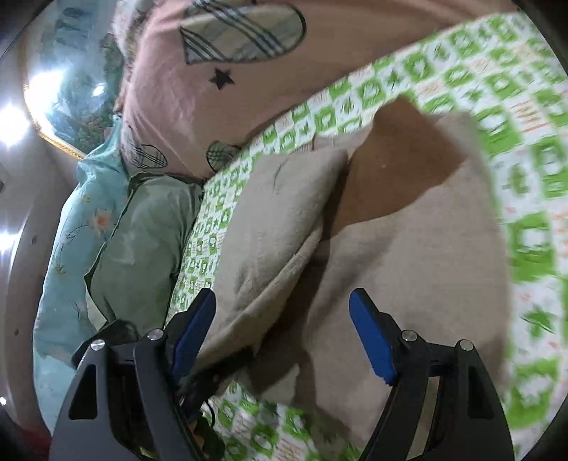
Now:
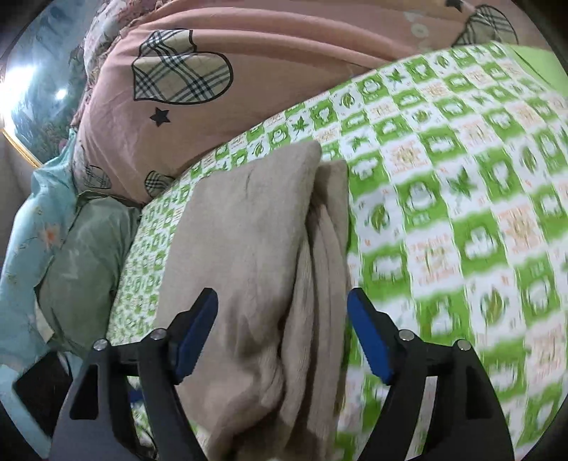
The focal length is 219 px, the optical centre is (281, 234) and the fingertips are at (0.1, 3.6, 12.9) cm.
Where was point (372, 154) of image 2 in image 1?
[495, 109]
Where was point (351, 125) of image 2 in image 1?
[454, 78]
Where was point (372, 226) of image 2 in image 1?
[511, 191]
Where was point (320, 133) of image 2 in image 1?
[421, 86]
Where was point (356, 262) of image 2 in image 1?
[501, 234]
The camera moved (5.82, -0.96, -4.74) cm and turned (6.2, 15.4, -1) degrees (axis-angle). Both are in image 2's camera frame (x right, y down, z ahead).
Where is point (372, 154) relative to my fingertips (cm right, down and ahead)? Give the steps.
Same point in image 1: (495, 109)
Lens distortion: too large to triangulate
Estimated depth ~ 18.8 cm
Right of the camera ~ 8.8 cm
Down from the camera ~ -7.7 cm
From the fingertips = (right, down, depth) - fingertips = (8.8, -7.7, 18.8) - (0.1, 3.6, 12.9) = (8.7, -11.3, 5.9) cm
Would closing now pinch that exact spot? no
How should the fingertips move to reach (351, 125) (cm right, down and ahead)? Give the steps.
Same point in image 1: (454, 78)
Lens distortion: too large to triangulate
Estimated depth ~ 23.9 cm
Right of the camera ~ 8.8 cm
Down from the camera ~ -13.7 cm
From the fingertips = (right, down, depth) - fingertips = (8.8, -13.7, 23.9) - (0.1, 3.6, 12.9) = (8.7, -17.3, 11.0) cm
Would closing now pinch that exact spot? no
